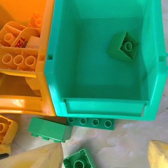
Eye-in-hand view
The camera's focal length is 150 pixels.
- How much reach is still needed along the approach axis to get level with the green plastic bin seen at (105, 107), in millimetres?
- 81 mm
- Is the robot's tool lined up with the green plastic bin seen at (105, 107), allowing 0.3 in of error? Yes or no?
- no
